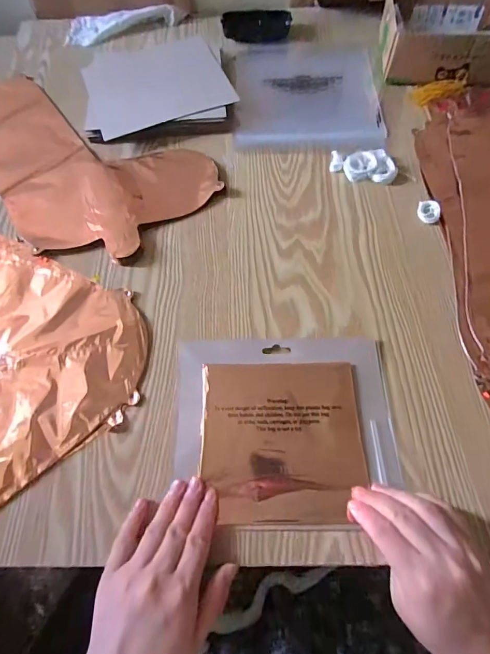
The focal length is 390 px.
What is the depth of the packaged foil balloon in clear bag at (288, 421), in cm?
35.8
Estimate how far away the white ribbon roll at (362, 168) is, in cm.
49.3
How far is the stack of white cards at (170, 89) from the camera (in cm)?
58.4
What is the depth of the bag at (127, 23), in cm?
66.1
